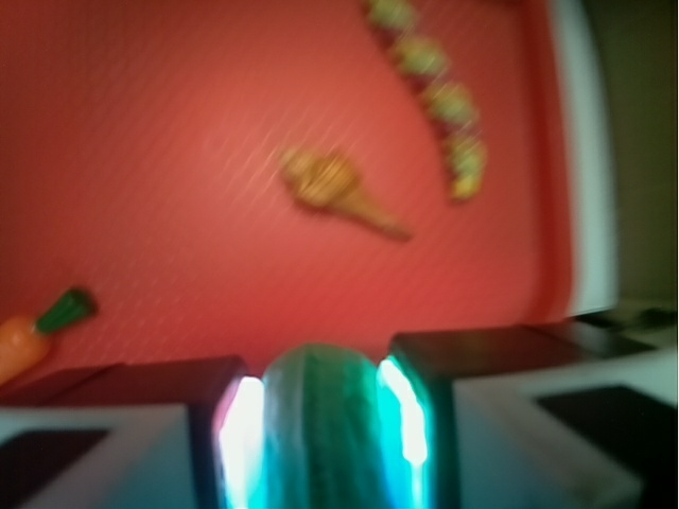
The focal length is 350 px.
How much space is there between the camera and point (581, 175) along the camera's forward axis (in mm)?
204

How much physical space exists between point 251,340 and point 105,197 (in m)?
0.111

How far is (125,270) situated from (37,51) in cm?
13.4

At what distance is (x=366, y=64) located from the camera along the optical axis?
187 mm

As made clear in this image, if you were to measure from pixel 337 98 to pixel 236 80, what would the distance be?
55mm

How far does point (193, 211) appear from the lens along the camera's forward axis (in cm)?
18.7

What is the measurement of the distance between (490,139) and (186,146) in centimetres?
16.9

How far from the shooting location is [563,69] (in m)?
0.198

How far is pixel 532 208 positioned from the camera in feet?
0.653

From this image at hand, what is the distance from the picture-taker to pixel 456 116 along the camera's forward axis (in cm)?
18.0

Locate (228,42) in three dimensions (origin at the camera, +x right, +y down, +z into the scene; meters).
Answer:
(-0.050, -0.116, 0.181)

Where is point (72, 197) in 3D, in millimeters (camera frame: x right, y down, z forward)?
(-135, -34, 182)

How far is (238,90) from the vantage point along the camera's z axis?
0.184m

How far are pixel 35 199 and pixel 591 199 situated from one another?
0.325 metres

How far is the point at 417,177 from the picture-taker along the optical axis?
7.60 inches

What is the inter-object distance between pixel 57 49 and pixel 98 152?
64mm

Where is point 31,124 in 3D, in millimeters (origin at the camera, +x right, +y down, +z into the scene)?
(-160, -74, 177)

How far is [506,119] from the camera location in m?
0.194
